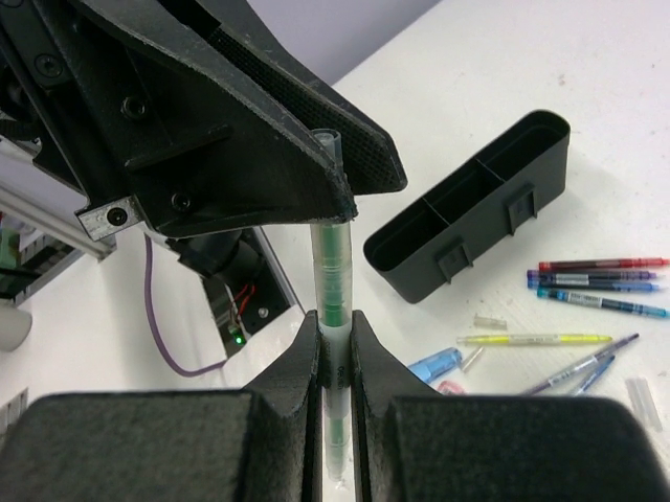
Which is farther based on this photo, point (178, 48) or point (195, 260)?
point (195, 260)

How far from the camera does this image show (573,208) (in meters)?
0.462

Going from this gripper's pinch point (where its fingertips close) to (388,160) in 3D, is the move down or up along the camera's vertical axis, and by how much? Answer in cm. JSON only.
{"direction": "up", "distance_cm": 4.4}

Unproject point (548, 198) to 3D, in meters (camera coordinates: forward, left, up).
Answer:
(0.465, -0.232, 0.067)

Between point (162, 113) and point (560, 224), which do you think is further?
point (560, 224)

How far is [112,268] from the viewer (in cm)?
76.0

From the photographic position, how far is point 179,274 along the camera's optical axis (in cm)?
68.0

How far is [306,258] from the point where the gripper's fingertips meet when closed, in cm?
44.5

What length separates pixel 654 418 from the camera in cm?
35.2

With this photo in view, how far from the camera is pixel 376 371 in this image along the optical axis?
0.286 ft

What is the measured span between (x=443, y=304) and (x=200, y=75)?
419 mm

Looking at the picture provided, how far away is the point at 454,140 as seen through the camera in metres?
0.572

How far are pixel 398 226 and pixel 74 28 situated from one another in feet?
1.193

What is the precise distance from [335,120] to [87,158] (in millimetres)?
77

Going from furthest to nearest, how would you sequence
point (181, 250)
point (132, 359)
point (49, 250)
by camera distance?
point (49, 250) > point (132, 359) > point (181, 250)

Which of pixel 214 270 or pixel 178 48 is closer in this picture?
pixel 178 48

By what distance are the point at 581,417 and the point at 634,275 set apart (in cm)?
45.8

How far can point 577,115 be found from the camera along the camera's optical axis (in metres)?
0.510

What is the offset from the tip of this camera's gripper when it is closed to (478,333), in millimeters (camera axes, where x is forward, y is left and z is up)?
(296, -148, -64)

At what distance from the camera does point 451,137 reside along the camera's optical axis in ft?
1.895

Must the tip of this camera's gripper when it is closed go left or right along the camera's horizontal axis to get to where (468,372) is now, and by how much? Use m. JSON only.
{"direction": "right", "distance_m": 0.133}

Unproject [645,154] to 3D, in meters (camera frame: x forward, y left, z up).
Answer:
(0.455, -0.338, 0.116)

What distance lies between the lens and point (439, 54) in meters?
0.660

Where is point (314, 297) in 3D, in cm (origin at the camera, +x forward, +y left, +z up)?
(55.6, 3.9, -5.4)

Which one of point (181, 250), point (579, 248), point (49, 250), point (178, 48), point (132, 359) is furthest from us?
point (49, 250)

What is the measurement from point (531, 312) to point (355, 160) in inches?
15.07

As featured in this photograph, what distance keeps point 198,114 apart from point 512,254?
1.413 ft
